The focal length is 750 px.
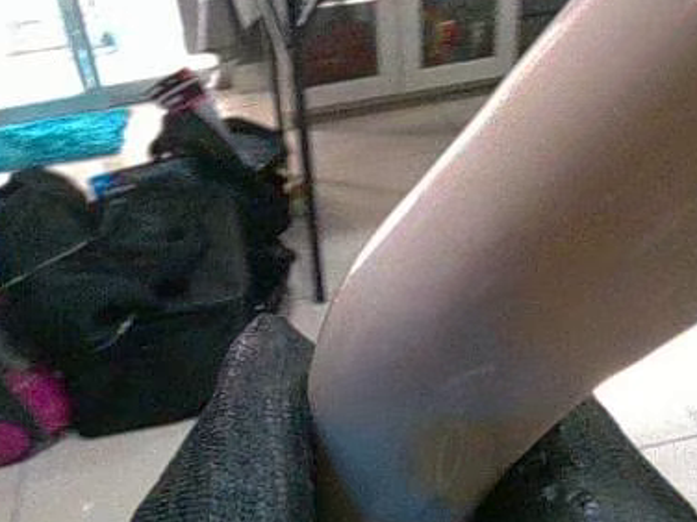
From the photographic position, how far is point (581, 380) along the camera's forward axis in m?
0.061

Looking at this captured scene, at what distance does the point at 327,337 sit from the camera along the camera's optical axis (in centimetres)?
7.1

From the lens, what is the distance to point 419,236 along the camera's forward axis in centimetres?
6.3

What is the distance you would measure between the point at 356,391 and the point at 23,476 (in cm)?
123.6

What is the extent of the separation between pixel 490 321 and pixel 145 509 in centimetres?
3.2

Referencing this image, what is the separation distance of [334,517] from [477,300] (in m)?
0.028

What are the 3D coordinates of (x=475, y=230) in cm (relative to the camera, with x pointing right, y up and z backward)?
(1.0, 0.2, -5.9)

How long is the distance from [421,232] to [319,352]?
17mm

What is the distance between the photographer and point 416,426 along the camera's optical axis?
0.209 ft

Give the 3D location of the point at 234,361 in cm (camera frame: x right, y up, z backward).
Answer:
(-1.1, -1.0, -7.5)

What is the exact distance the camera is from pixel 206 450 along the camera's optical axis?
0.062 metres

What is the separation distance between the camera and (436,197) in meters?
0.063

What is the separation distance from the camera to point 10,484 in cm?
113.6

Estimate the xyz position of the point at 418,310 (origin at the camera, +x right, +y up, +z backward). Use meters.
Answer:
(0.006, -0.004, -0.061)

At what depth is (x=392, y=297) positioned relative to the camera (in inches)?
2.48

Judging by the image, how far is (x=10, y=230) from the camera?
1.137 m
